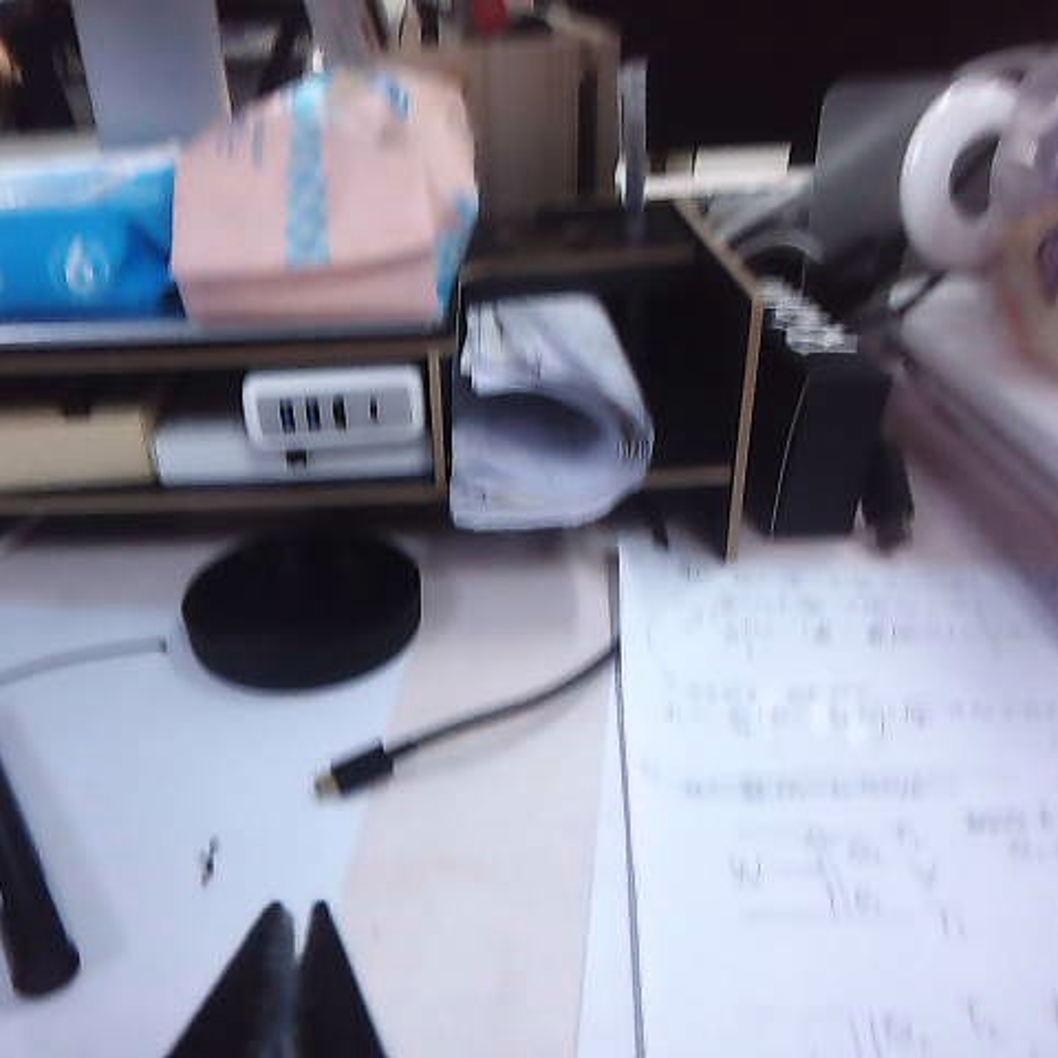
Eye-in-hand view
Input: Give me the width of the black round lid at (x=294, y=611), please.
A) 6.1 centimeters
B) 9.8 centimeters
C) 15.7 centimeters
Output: B
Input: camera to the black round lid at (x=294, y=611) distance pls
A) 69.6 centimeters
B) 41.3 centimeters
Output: B
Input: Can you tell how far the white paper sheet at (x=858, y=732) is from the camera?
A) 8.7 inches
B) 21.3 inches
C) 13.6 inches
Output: C
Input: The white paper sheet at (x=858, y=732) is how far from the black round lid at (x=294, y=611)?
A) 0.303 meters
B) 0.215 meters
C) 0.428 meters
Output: B
